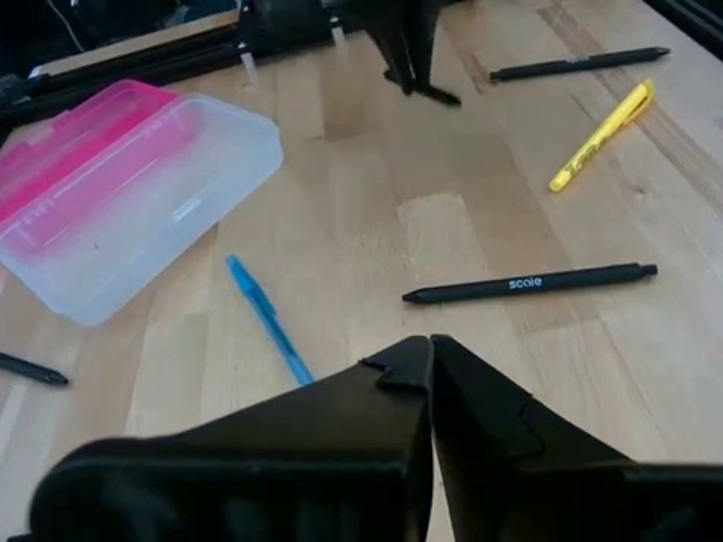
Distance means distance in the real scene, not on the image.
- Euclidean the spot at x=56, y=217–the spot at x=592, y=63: 47.0 centimeters
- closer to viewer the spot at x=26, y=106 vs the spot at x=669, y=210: the spot at x=669, y=210
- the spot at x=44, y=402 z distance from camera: 31.3 centimeters
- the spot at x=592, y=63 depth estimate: 41.3 centimeters
